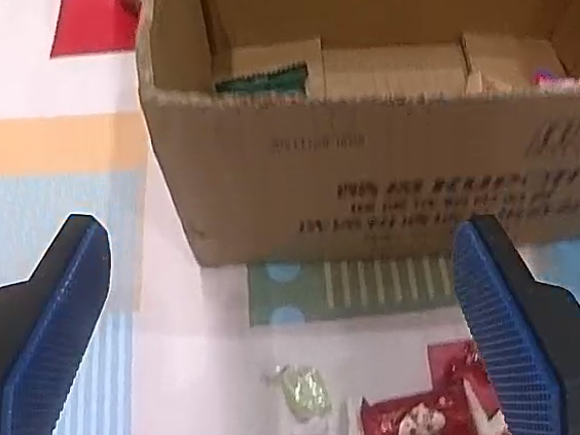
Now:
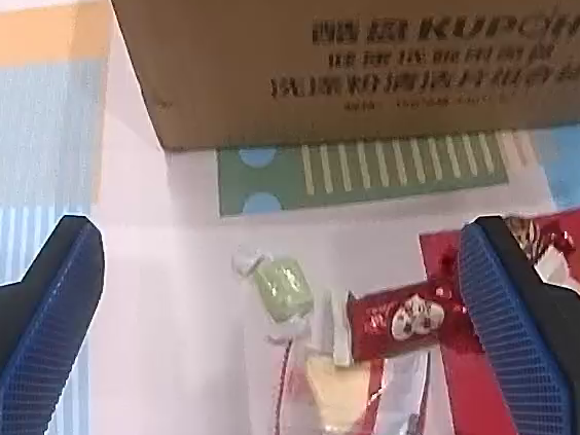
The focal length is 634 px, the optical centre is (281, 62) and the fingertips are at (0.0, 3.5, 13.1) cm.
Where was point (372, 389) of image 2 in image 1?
out of view
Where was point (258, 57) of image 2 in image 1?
[288, 205]
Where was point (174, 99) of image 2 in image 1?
[210, 231]
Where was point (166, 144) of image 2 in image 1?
[201, 260]
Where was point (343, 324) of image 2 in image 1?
[357, 426]
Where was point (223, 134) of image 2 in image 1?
[254, 255]
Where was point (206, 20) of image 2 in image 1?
[243, 181]
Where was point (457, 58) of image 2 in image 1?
[465, 203]
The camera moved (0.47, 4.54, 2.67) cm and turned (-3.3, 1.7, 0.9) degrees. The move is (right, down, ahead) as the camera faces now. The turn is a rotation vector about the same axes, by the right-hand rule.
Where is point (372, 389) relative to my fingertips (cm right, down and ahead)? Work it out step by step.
Match in image 1: out of view, so can't triangulate
Depth by eye ≈ 21.5 cm
Right of the camera ≈ 3.5 cm
Down from the camera ≈ 12.4 cm
Offset = (right, down, depth) - fingertips = (3.5, 12.4, 21.5) - (0.0, 3.5, 13.1) = (3.5, 8.9, 8.4) cm
Between the fingers? no
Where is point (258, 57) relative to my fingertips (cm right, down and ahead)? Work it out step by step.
Match in image 1: (288, 205)
Lens distortion: small
Corrected for the turn = (288, 205) rotated by (3.3, -1.7, -0.9) degrees = (271, 167)
Parallax in y = 167 - 57 = 110 px
Pixels from centre = 167 - 62 = 105 px
Depth = (focal length × move down - pixels from centre × move ahead) / parallax = (634 × 4.54 - 105 × 2.67) / 110 = (2878.36 - 280.35) / 110 = 2598.01 / 110 = 23.6 cm
Right of the camera = (x - centre x) × depth / focal length = (258 - 281) × 23.6 / 634 = -0.9 cm
Down from the camera = (y - centre y) × depth / focal length = (57 - 62) × 23.6 / 634 = -0.2 cm
Offset = (right, down, depth) - fingertips = (-0.9, -0.2, 23.6) - (0.0, 3.5, 13.1) = (-0.9, -3.7, 10.5) cm
Between the fingers? no
